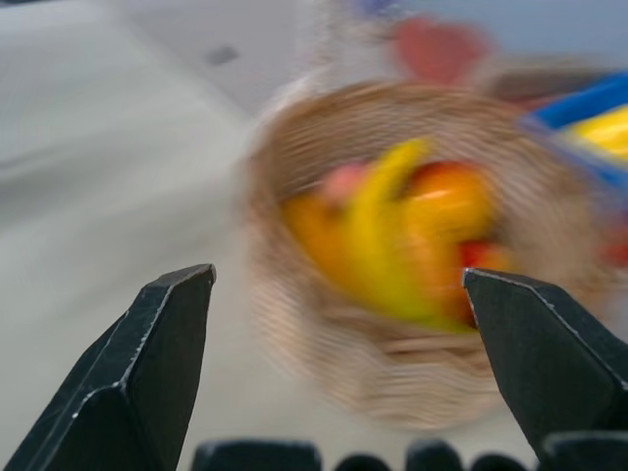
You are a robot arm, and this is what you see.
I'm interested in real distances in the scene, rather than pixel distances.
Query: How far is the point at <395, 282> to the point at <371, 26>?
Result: Approx. 49.4 centimetres.
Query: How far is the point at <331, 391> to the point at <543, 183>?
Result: Approx. 19.3 centimetres.
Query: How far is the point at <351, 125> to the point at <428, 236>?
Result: Approx. 9.8 centimetres.
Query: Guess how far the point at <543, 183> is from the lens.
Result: Approx. 25.7 centimetres.
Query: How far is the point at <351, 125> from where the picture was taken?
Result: Approx. 27.6 centimetres.
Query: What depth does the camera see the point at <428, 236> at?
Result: Approx. 23.5 centimetres.
